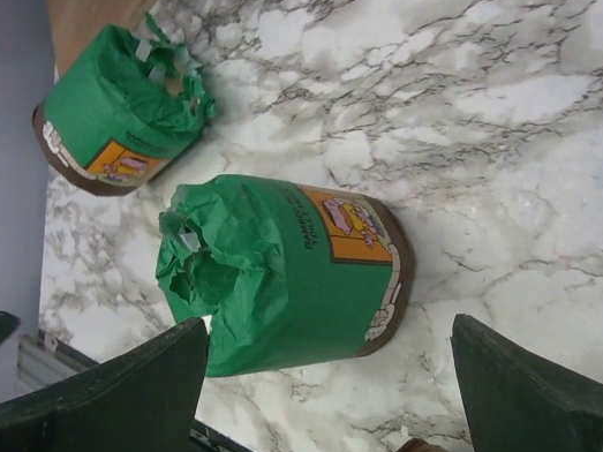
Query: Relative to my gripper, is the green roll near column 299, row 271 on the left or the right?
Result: left
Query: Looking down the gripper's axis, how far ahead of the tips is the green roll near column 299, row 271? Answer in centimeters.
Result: 5.3
